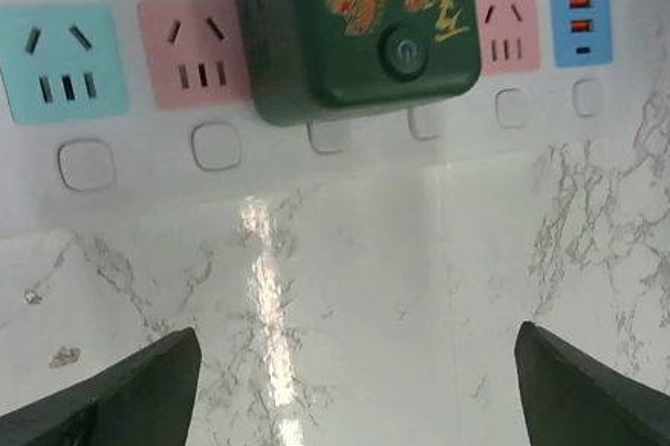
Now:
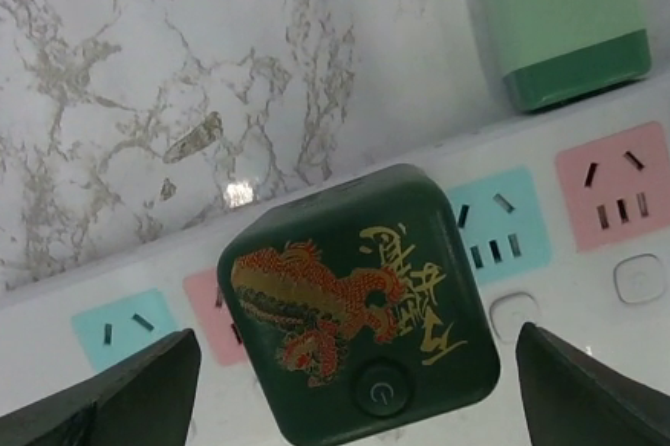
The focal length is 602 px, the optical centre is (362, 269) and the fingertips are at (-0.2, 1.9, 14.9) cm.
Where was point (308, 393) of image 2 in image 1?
[343, 39]
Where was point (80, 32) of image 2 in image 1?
out of view
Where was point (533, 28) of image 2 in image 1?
out of view
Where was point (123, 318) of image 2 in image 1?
[57, 27]
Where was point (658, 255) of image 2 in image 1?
[524, 92]
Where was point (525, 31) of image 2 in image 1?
out of view
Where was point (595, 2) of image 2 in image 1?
out of view
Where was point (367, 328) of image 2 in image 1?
out of view
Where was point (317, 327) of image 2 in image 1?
out of view
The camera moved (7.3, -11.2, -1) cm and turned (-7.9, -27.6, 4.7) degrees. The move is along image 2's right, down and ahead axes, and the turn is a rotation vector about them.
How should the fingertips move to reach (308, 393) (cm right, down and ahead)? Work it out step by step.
Match in image 1: (343, 39)
Lens distortion: small
Corrected for the turn = (343, 39) rotated by (7.9, 27.6, -4.7) degrees = (635, -105)
Parallax in y = -105 - 393 = -498 px
Pixels from centre = -105 - 269 = -374 px
Depth = (focal length * move down - pixels from centre * move ahead) / parallax = (602 * (-11.2) - (-374) * (-1)) / (-498) = (-6742.4 - 374) / (-498) = -7116.4 / (-498) = 14.3 cm
Right of the camera = (x - centre x) * depth / focal length = (308 - 362) * 14.3 / 602 = -1.3 cm
Down from the camera = (y - centre y) * depth / focal length = (393 - 269) * 14.3 / 602 = 2.9 cm
From the fingertips = (right, down, depth) - fingertips = (-1.3, 2.9, 14.3) - (-0.2, 1.9, 14.9) = (-1.1, 1.0, -0.6) cm
Between the fingers? yes
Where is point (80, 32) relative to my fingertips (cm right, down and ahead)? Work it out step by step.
Match in image 1: out of view, so can't triangulate
Estimated depth ≈ 20.7 cm
Right of the camera ≈ -9.8 cm
Down from the camera ≈ -8.3 cm
From the fingertips = (right, down, depth) - fingertips = (-9.8, -8.3, 20.7) - (-0.2, 1.9, 14.9) = (-9.6, -10.2, 5.8) cm
Between the fingers? no
